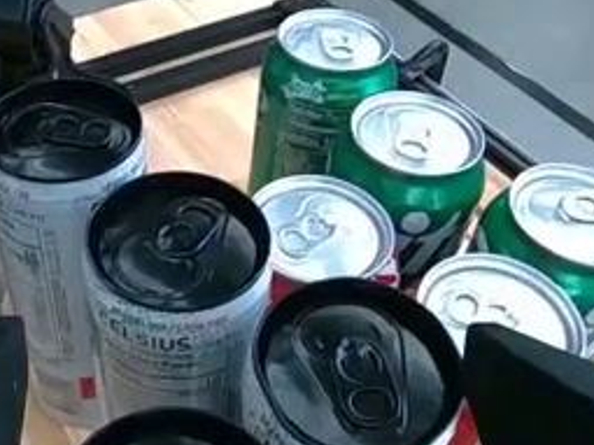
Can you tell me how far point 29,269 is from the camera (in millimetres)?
254

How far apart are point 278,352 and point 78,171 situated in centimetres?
9.0

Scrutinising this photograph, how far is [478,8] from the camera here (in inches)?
107.90

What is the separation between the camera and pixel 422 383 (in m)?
0.20

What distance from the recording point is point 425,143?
0.31 metres

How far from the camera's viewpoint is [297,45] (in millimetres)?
355

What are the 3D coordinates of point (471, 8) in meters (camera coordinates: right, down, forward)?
(0.596, -0.748, 2.735)

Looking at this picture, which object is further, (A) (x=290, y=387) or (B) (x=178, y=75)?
(B) (x=178, y=75)

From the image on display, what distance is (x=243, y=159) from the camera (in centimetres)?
73.3

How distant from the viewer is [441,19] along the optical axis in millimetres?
2647

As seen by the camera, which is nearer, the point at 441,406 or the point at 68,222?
the point at 441,406

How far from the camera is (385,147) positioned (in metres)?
0.31

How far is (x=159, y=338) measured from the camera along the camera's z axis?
0.675 feet

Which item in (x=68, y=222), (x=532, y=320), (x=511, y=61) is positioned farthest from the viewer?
(x=511, y=61)

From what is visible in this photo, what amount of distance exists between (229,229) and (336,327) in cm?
4.6

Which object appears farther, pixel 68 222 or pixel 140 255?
pixel 68 222

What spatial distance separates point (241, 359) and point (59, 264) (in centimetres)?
7.5

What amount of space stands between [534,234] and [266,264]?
0.12 meters

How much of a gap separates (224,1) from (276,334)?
79.3cm

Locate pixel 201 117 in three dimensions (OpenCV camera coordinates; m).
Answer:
(-0.100, -0.107, 0.770)

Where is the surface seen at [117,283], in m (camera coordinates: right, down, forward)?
(-0.050, 0.017, 0.206)

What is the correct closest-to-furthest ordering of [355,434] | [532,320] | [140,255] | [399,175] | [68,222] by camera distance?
[355,434]
[140,255]
[68,222]
[532,320]
[399,175]

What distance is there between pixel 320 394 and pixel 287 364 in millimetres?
11
